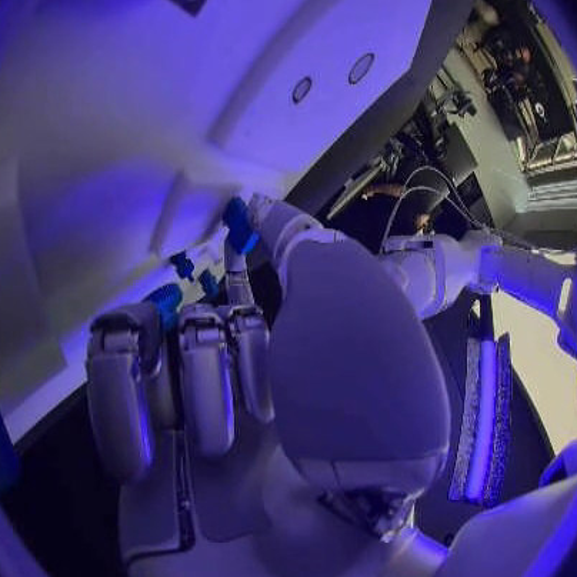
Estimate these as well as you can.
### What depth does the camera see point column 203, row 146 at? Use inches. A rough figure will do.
3 inches.

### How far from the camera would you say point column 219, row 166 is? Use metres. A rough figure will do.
0.09 metres.

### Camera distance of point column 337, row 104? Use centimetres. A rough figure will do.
11 centimetres.

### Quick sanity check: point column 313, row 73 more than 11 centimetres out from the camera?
No.

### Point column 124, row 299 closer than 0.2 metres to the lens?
Yes.

